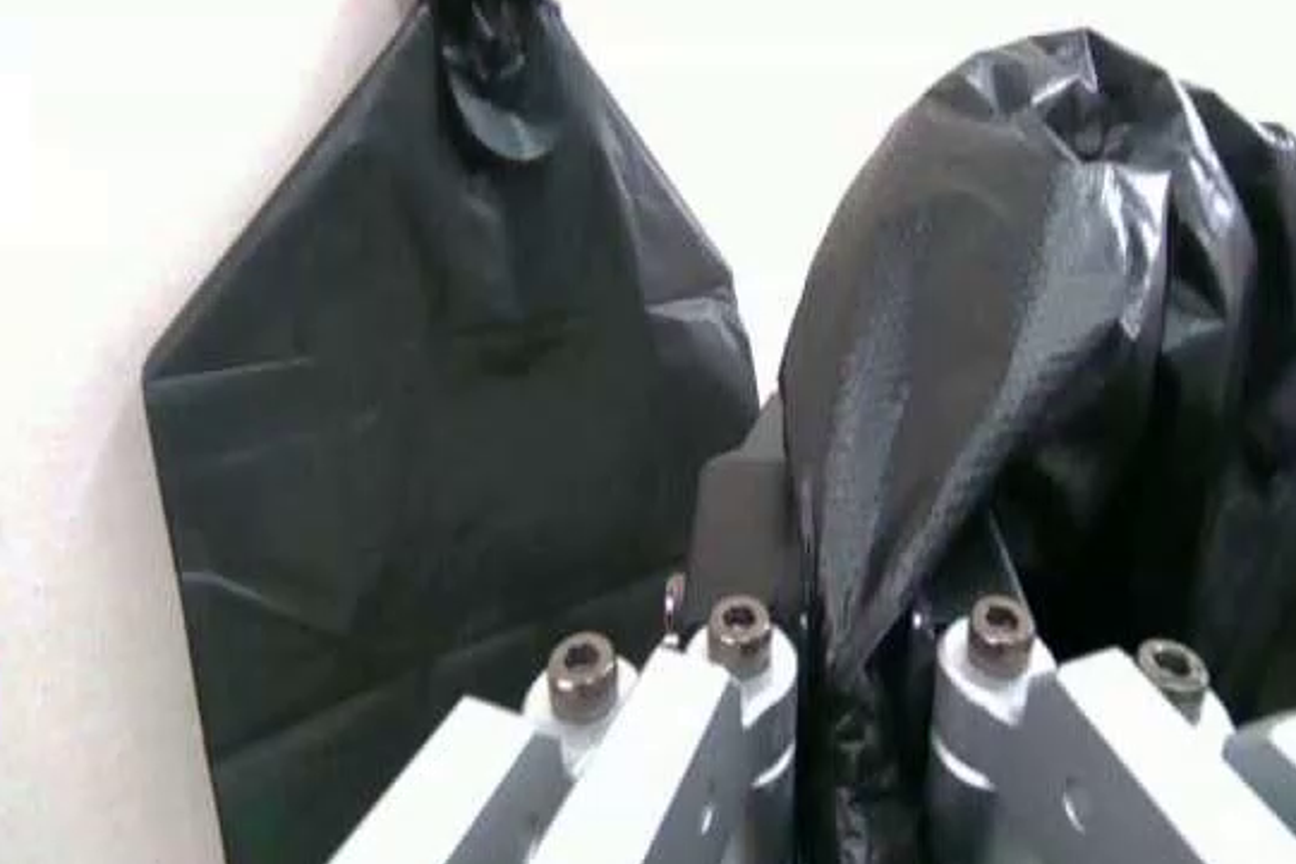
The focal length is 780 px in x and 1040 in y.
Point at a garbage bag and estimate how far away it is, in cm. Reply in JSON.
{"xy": [441, 400], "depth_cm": 37.3}
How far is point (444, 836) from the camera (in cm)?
6.7
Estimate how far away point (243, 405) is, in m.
0.322
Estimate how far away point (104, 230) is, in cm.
30.0
